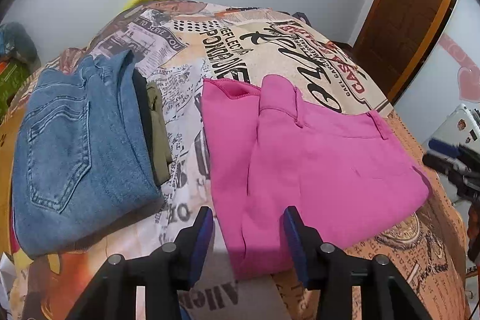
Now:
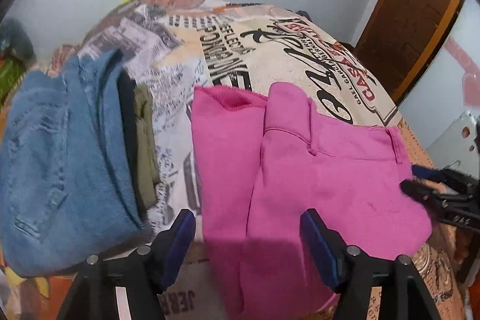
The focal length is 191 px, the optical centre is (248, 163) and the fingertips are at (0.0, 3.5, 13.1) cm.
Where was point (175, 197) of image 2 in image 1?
[186, 172]
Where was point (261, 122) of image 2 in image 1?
[257, 107]
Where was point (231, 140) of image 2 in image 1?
[234, 121]
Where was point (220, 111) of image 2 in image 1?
[224, 99]
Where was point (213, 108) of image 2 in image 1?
[218, 97]
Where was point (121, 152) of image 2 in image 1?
[139, 134]
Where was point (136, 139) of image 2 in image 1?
[151, 126]
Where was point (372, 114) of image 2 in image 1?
[361, 105]
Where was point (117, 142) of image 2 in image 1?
[136, 126]
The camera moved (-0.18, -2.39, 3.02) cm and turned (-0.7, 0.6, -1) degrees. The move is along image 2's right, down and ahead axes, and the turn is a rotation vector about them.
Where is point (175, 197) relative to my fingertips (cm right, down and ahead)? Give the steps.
Same point in image 1: (186, 172)
Lens distortion: too large to triangulate
Depth by eye ≈ 12.0 cm
Right of the camera ≈ -4.9 cm
Down from the camera ≈ 2.3 cm
Offset = (right, down, depth) − fingertips = (-4.9, 2.3, 12.0) − (0.0, 3.5, 13.1) = (-4.9, -1.2, -1.1) cm
Would closing now pinch that exact spot? maybe
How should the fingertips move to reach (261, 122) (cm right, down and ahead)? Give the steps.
Same point in image 1: (257, 107)
Lens distortion: too large to triangulate
Depth by eye ≈ 14.1 cm
Right of the camera = (x − centre x) × depth / focal length = (261 − 248) × 14.1 / 191 = 1.0 cm
Down from the camera = (y − centre y) × depth / focal length = (122 − 163) × 14.1 / 191 = -3.0 cm
Offset = (right, down, depth) − fingertips = (1.0, -3.0, 14.1) − (0.0, 3.5, 13.1) = (1.0, -6.5, 1.0) cm
Would closing now pinch that exact spot? no
